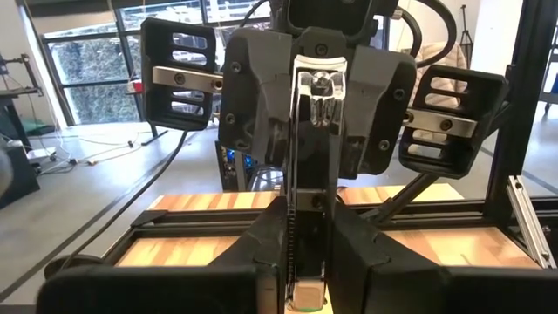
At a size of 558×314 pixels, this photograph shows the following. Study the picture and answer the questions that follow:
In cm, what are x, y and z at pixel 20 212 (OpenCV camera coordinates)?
(-243.3, 49.3, 261.3)

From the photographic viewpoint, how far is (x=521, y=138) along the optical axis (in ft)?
1.531

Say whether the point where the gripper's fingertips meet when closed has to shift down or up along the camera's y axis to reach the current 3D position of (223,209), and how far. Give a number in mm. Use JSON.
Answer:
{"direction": "down", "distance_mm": 96}

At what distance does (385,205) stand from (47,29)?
18.782 ft

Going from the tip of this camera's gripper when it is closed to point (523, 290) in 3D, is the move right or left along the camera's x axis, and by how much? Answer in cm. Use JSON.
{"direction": "right", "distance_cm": 2.1}

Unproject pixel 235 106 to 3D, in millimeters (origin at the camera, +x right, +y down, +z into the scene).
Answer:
(-22, -26, 138)

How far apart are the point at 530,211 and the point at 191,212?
25.63 inches

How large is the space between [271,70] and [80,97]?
5801 millimetres

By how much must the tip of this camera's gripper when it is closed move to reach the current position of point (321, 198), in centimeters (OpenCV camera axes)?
(0.2, -0.7, -2.3)

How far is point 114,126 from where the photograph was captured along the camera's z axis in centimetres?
483.9

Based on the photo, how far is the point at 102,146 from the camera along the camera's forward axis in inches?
165.78

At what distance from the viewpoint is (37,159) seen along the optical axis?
3.675 metres

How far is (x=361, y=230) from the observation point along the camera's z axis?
0.075 meters

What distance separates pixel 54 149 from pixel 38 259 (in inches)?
105.35

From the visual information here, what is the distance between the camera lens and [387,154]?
0.139 metres

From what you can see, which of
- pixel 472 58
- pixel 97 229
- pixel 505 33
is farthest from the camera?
pixel 472 58

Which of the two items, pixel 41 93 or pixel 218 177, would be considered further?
pixel 41 93

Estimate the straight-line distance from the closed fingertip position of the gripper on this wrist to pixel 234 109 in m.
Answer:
0.062

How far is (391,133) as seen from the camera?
0.445 feet

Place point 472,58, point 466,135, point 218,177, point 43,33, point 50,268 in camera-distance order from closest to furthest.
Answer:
point 466,135 < point 50,268 < point 218,177 < point 472,58 < point 43,33

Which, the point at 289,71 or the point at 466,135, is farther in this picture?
the point at 466,135

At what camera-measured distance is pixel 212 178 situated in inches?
117.50

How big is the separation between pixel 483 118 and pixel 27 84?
509.4cm

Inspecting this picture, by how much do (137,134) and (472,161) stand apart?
5.083 m

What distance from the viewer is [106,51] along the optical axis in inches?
174.75

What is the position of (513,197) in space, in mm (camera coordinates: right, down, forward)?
(407, 66, 488)

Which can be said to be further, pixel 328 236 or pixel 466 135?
pixel 466 135
